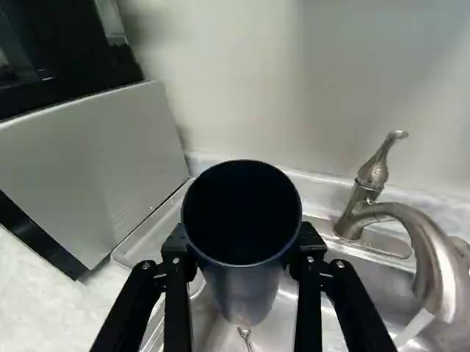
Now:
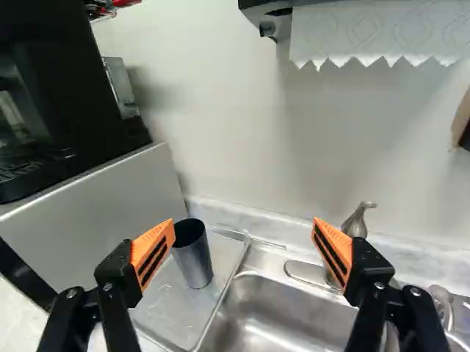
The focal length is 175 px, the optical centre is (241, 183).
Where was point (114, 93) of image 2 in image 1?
[98, 10]
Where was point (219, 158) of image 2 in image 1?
[222, 104]
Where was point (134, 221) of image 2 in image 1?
[130, 167]
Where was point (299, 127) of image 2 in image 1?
[316, 56]
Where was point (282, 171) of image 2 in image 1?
[293, 115]
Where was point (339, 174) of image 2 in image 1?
[359, 115]
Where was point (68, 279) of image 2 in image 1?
[58, 217]
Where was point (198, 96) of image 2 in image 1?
[197, 22]
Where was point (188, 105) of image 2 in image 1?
[185, 36]
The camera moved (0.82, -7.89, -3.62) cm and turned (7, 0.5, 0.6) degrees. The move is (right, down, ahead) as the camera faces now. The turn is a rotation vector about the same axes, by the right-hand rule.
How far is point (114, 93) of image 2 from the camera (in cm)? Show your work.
Same point in image 1: (98, 10)
Lens distortion: too large to triangulate
Estimated depth ≈ 36.8 cm
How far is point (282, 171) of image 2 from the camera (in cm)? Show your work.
Same point in image 1: (293, 115)
Lens distortion: small
Corrected for the turn = (293, 115) rotated by (-7, -0.5, -0.6) degrees = (289, 138)
Parallax in y = 138 − 171 = -33 px
Pixels from centre = 138 − 183 = -45 px
Depth = (focal length × move down − pixels from centre × move ahead) / parallax = (175 × (-7.89) − (-45) × (-3.62)) / (-33) = (-1380.75 − 162.9) / (-33) = -1543.65 / (-33) = 46.8 cm
